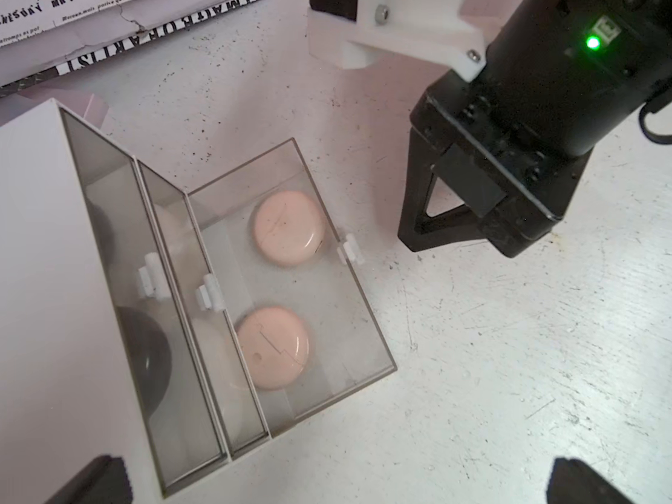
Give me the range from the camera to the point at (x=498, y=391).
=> Roughly 247 mm.
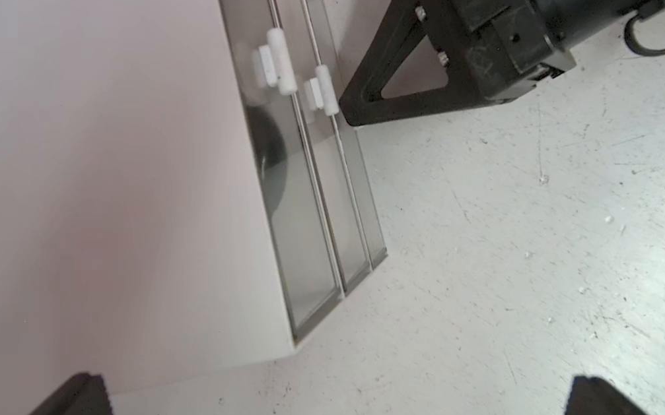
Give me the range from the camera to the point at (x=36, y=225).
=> Roughly 145 mm.
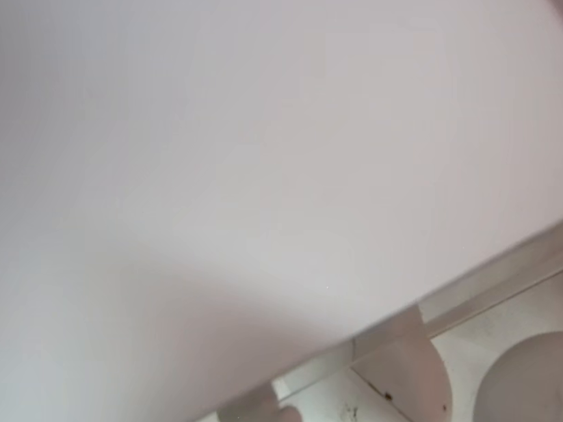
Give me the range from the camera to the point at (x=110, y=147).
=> Roughly 89 mm.
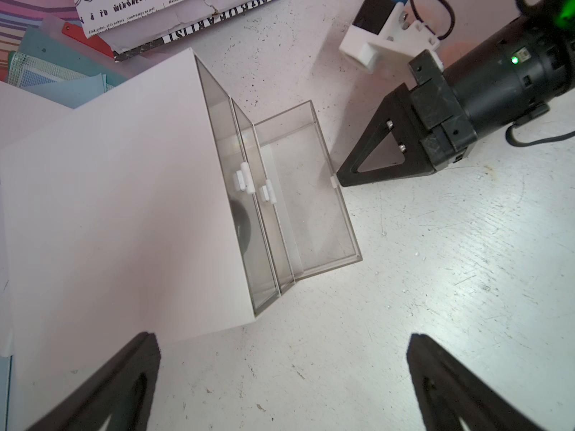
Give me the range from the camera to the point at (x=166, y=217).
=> Roughly 145 mm.
